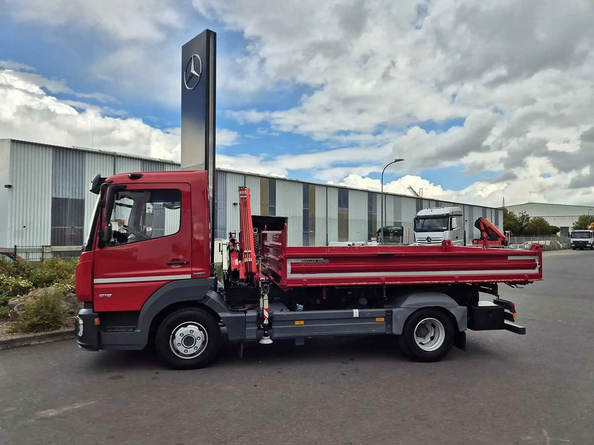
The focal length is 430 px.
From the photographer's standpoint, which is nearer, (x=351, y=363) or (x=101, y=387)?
(x=101, y=387)

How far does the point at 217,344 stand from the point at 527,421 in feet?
11.7

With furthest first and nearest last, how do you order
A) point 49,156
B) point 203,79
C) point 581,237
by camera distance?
point 581,237 > point 49,156 > point 203,79

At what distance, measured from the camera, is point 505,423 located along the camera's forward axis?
400 centimetres

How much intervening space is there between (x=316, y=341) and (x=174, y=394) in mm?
2980

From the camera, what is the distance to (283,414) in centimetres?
416

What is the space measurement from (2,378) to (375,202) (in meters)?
45.6

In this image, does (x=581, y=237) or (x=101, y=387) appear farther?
(x=581, y=237)

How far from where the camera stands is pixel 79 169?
1059 inches

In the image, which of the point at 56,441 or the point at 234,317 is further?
the point at 234,317

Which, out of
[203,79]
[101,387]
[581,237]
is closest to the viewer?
[101,387]

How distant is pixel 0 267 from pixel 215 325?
23.9ft

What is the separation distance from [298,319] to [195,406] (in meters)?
1.86

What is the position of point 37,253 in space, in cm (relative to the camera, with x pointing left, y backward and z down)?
(977, -1603, 116)

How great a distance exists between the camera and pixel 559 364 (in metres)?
5.82

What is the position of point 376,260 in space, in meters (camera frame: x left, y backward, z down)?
(-1.09, -5.86, 0.52)

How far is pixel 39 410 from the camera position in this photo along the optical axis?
427 centimetres

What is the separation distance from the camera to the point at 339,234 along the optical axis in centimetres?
4422

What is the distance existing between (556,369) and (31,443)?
236 inches

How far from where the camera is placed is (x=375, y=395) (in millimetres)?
4672

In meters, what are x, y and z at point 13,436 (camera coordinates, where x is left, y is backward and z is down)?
(2.46, -3.70, 1.86)

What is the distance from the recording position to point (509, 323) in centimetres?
639

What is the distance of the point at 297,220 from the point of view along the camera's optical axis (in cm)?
4012
